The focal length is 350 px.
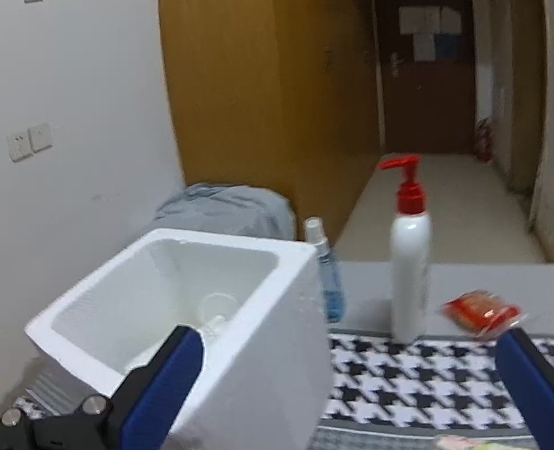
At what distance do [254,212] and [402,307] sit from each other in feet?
3.569

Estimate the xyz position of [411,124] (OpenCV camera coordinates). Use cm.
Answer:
(142.1, -110.1, 349.1)

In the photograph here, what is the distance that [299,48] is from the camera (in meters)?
1.450

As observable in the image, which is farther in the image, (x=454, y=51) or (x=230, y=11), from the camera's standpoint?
(x=454, y=51)

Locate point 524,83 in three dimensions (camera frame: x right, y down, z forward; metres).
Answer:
(1.765, -1.082, 1.952)

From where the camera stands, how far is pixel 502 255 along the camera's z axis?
1659 millimetres

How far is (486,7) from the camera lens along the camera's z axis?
8.463 ft

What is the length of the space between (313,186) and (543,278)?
1389mm

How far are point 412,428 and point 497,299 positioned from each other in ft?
0.621

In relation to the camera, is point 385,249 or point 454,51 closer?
point 385,249

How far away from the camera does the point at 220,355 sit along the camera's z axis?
17.1 cm

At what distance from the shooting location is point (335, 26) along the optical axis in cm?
193.6

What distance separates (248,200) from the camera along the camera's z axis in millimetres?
1463

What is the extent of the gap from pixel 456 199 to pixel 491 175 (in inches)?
28.71

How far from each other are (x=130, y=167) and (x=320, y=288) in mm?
1327

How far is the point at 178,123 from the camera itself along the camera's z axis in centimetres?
159.4

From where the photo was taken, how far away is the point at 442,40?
295.5 centimetres

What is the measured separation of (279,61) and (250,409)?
4.387ft

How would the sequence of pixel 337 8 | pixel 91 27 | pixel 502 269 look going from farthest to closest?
pixel 337 8, pixel 91 27, pixel 502 269

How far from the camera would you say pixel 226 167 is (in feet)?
5.216

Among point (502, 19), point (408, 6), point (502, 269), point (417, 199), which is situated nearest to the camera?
point (417, 199)

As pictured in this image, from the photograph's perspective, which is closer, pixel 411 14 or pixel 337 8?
pixel 337 8

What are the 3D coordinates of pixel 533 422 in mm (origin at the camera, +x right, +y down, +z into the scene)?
(64, 53, 63)
